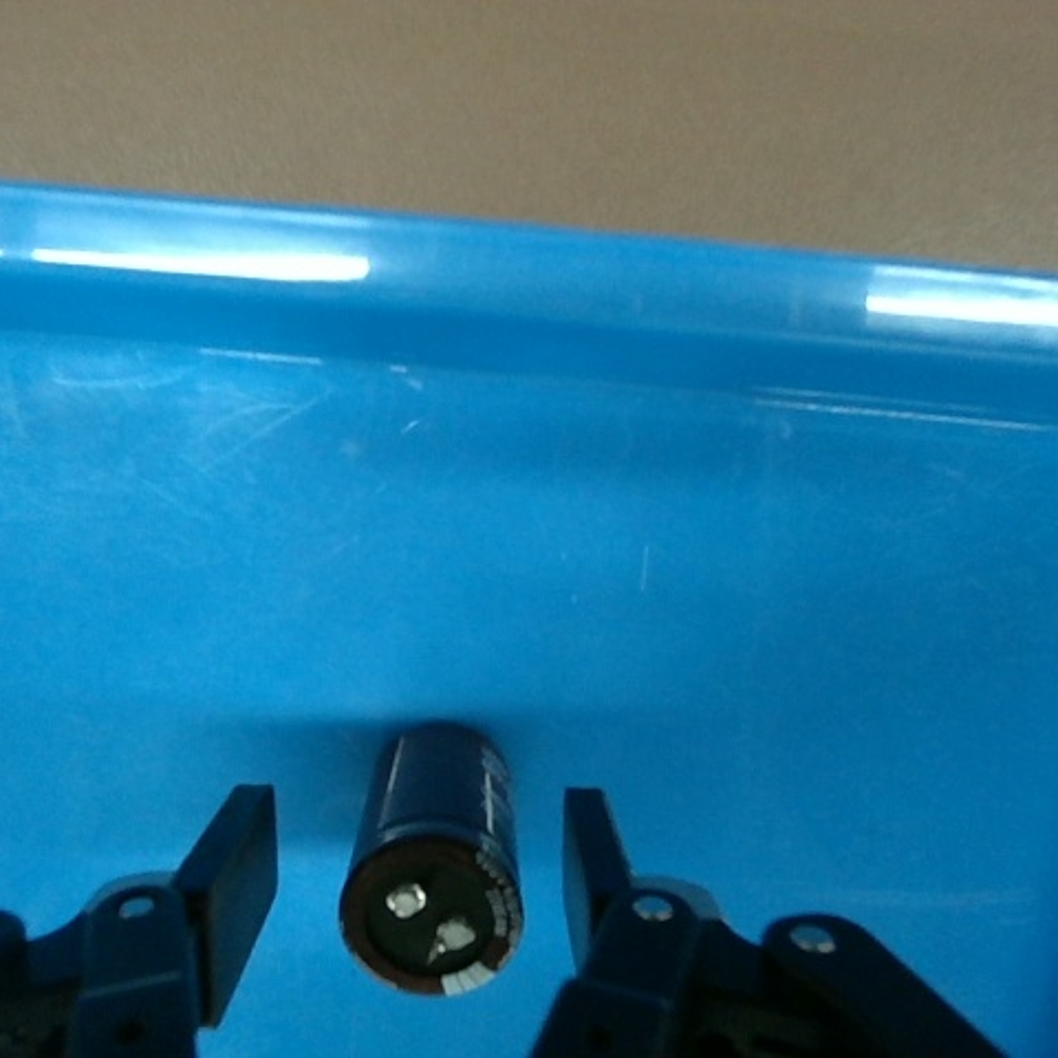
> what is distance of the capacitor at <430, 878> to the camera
Roughly 13.5 cm.
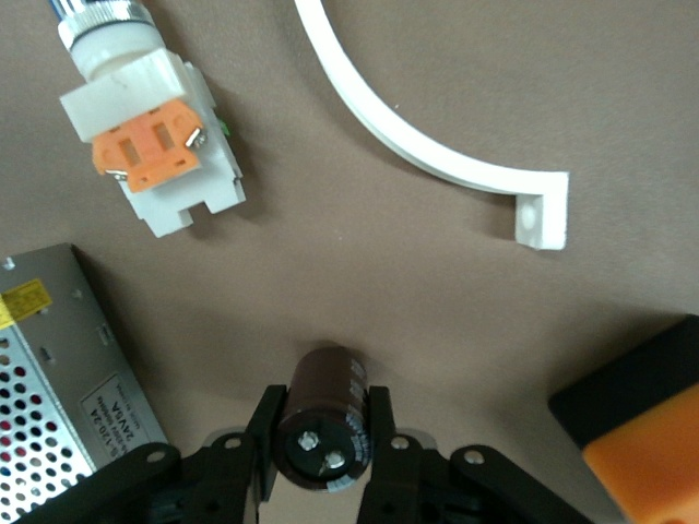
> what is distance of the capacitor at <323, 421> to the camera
Roughly 12.4 cm.
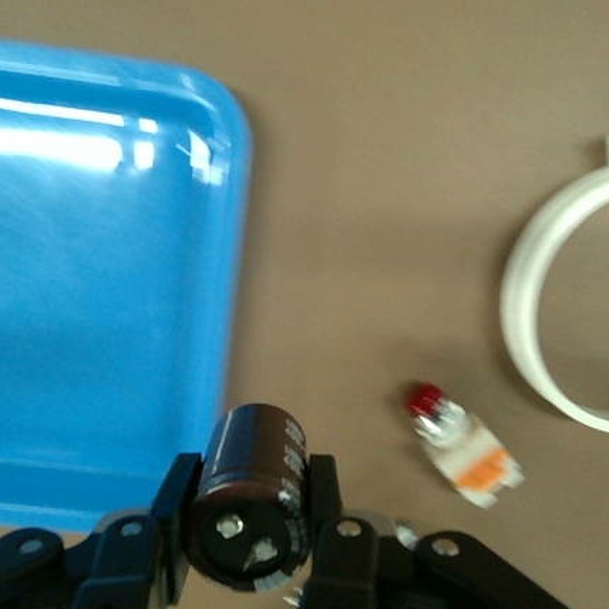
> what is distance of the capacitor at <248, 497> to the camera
Roughly 12.3 cm.
